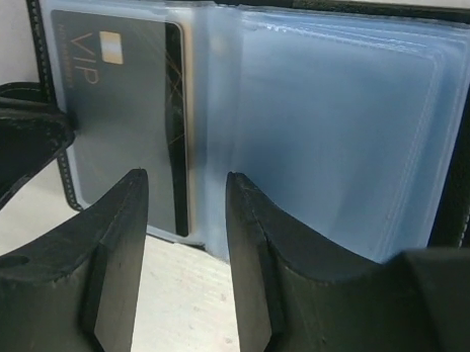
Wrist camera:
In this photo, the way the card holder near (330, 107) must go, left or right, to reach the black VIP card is left.
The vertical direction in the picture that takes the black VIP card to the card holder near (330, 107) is down.
